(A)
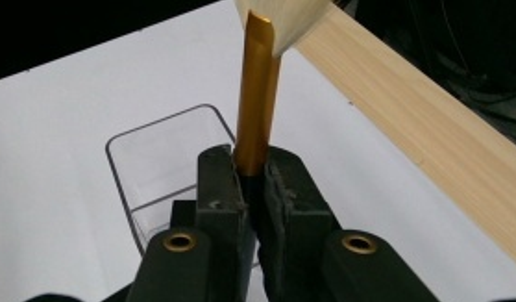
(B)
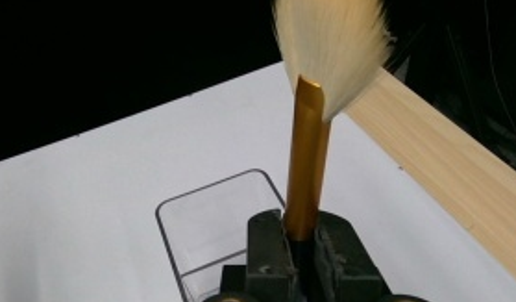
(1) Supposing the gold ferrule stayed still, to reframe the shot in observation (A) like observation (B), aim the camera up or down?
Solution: up
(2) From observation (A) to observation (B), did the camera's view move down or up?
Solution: up
